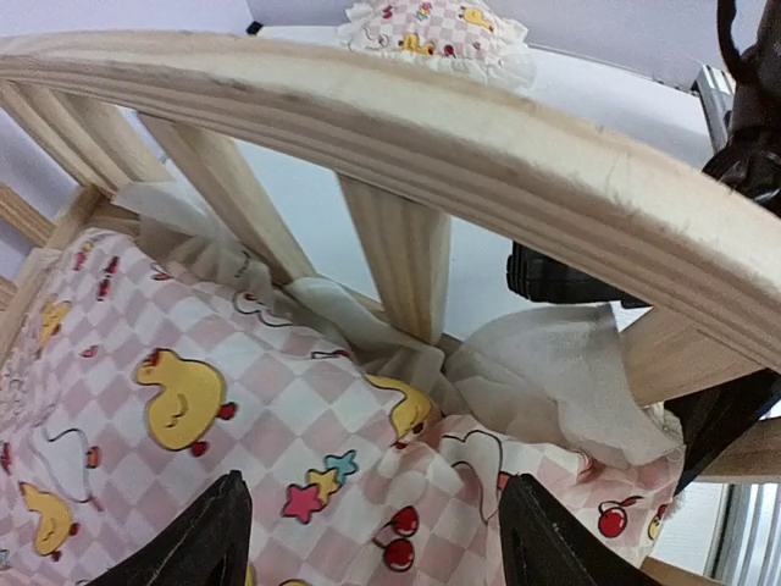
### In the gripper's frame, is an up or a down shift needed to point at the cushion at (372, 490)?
down

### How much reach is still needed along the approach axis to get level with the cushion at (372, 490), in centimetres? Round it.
3

